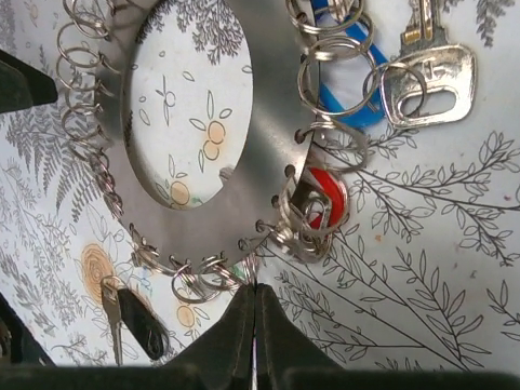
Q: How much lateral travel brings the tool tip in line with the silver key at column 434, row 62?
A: 1.9 inches right.
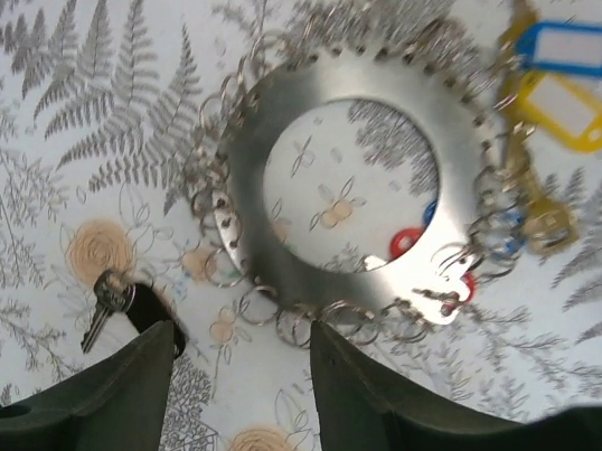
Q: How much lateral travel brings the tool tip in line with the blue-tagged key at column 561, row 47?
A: 5.8 inches right.
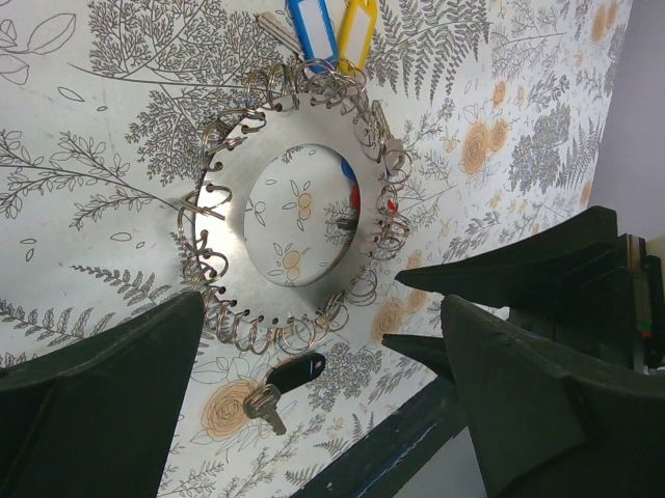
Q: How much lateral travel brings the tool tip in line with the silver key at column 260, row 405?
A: 1.6 inches left.
